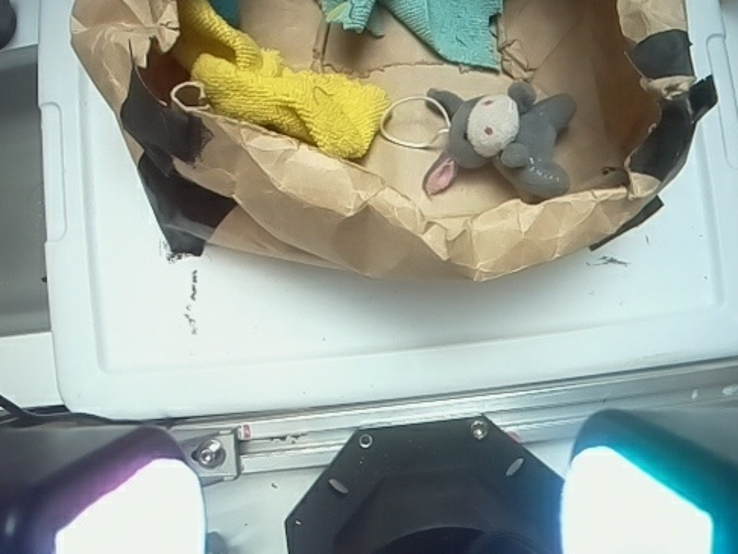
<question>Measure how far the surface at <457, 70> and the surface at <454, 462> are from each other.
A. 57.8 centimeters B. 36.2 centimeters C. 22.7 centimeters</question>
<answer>C</answer>
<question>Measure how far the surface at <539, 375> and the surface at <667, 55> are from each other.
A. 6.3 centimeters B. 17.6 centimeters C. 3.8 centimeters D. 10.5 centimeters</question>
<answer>B</answer>
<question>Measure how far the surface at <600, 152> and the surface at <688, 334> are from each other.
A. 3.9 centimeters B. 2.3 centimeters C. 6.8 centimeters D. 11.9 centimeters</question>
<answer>D</answer>
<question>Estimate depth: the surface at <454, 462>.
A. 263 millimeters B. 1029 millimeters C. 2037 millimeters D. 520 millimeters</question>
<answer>A</answer>
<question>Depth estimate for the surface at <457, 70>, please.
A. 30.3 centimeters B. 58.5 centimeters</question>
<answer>A</answer>
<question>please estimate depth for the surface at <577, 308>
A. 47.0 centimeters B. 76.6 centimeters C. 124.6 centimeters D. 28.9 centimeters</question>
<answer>D</answer>
